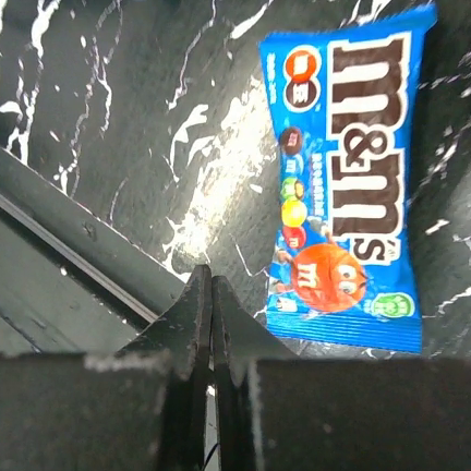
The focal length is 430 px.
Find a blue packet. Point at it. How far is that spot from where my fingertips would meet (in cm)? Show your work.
Where the fingertips would meet: at (211, 285), depth ≈ 14.9 cm
Blue packet: at (339, 87), depth ≈ 15.6 cm
Ahead = object depth − fingertip depth = 15.6 − 14.9 = 0.7 cm
Right of the fingertips ≈ 4.7 cm
Down from the fingertips ≈ -7.1 cm
Distance = √(ahead² + right² + down²) = √(0.7² + 4.7² + (-7.1)²) = 8.5 cm
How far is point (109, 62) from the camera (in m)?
0.218
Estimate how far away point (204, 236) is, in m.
0.215
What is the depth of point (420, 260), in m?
0.176
